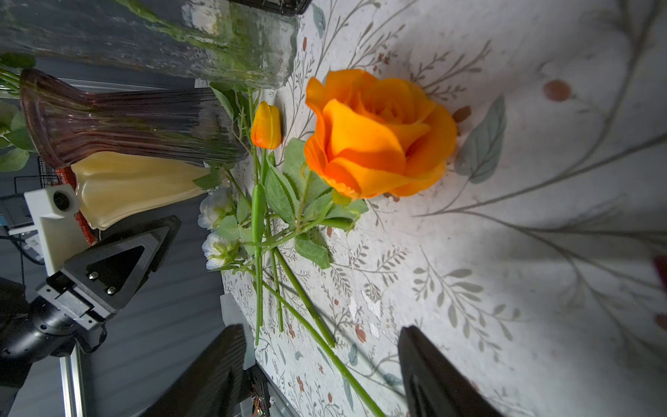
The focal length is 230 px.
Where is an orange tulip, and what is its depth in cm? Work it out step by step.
Pixel: (265, 131)
Endpoints: (252, 125), (280, 125)
Size in the image = 280 - 252 = 28 px
Physical size ~ 2.8 cm
Distance = focal length * physical size / size in the image = 230 * 2.8 / 28 = 23.0 cm
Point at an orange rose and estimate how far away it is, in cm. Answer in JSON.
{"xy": [380, 145], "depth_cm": 9.0}
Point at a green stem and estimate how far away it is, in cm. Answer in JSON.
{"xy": [320, 342], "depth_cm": 22.7}
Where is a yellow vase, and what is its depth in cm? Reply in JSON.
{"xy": [123, 184], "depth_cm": 39.5}
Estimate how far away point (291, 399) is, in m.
0.343
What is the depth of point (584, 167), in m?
0.077
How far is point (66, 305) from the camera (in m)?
0.221
